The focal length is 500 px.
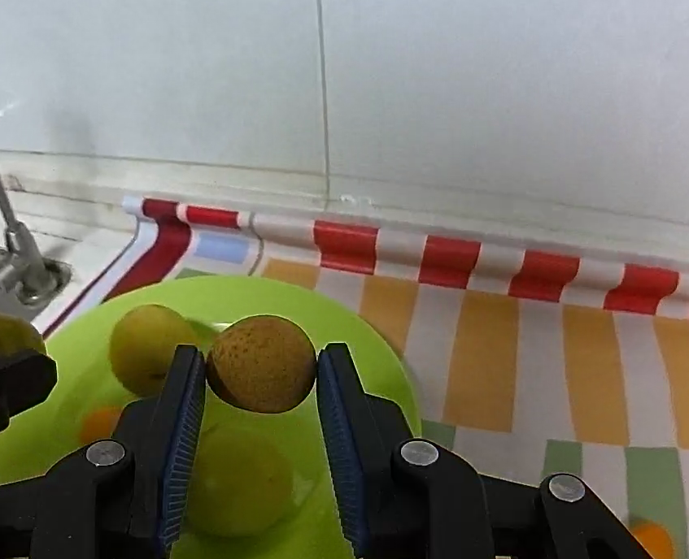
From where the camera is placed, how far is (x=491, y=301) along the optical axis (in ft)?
1.068

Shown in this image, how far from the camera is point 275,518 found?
0.624 feet

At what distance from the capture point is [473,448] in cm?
24.2

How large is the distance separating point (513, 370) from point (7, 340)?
256 millimetres

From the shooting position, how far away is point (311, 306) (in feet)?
0.977

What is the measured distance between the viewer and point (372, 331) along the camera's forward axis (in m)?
0.279

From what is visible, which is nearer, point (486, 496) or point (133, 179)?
point (486, 496)

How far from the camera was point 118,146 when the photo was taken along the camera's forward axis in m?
0.361

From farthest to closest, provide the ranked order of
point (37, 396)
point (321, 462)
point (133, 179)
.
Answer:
1. point (133, 179)
2. point (321, 462)
3. point (37, 396)

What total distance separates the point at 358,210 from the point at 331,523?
205 mm

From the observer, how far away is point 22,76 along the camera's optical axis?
33.6 centimetres

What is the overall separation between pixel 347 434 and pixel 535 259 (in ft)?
0.814

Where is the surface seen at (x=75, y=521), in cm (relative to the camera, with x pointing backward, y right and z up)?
(-6.0, -3.7, -3.7)

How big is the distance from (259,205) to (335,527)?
222mm

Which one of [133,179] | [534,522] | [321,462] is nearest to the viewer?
[534,522]

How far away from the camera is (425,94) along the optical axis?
283 millimetres

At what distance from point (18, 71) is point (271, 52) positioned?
0.240m

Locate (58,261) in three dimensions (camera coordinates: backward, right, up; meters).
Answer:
(-0.364, -0.233, 0.011)

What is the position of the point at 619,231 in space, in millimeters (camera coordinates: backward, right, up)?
(-303, 188, 26)

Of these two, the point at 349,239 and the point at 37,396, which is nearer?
the point at 37,396

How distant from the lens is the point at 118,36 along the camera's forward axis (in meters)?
0.298

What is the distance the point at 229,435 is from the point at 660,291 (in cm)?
28.4
